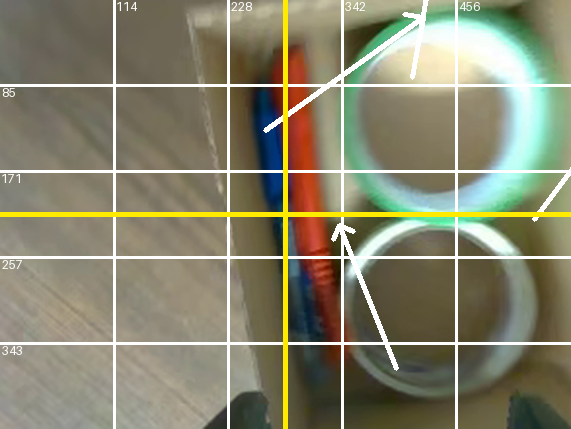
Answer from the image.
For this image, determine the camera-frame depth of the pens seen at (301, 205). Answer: Approximately 309 mm.
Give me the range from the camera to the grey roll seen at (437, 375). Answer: 327 mm, roughly.
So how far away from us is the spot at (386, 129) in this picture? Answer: 315 mm.
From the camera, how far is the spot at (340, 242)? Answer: Maybe 326 mm.
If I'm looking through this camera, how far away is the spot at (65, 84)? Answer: Maybe 328 mm.
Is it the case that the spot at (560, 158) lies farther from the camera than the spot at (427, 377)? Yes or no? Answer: no
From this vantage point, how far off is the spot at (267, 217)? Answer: Close to 304 mm.
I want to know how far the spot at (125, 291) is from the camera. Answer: About 344 mm.
